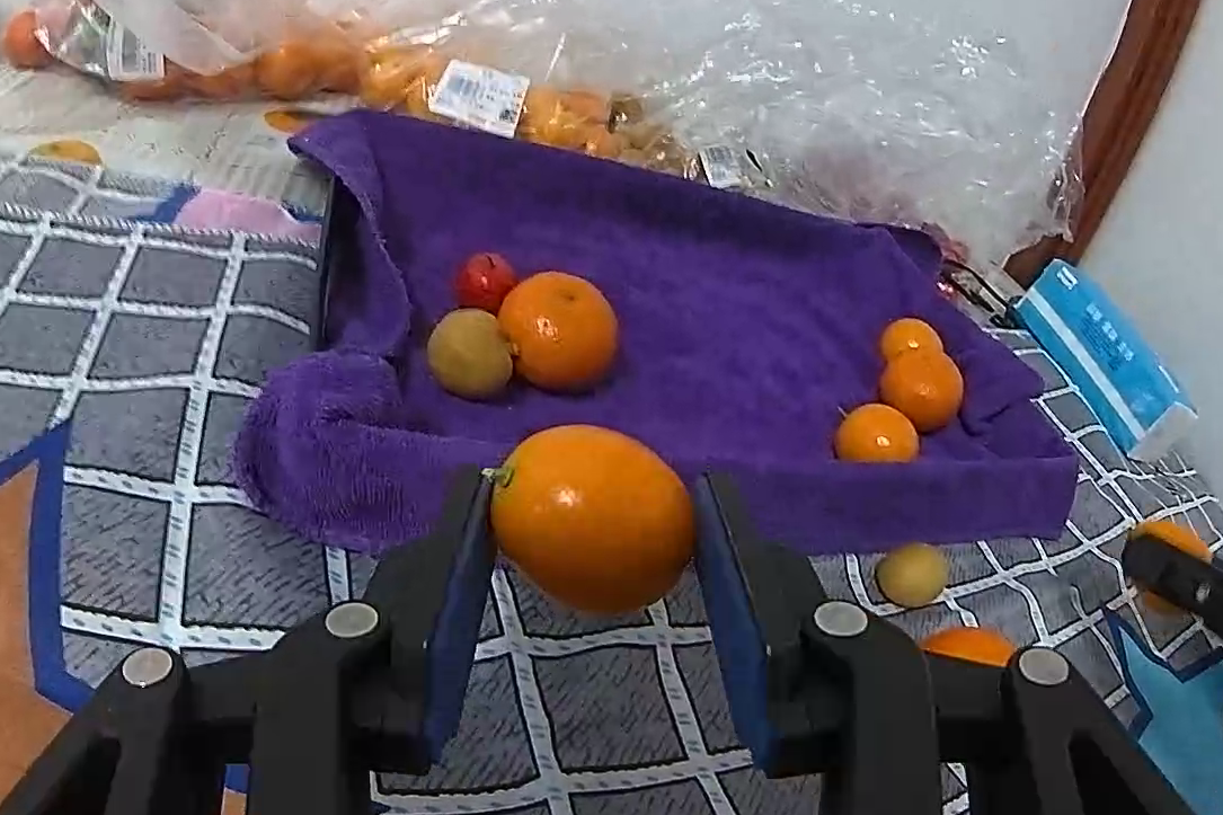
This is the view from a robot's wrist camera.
(1) The yellowish fruit at (912,572) would linger in the frame longest under a pan in which direction, right or left?
Solution: right
(2) If you traced a finger across the picture starting from its right side, would it hit the red fruit at (485,278) after the yellowish fruit at (912,572)?
Solution: yes
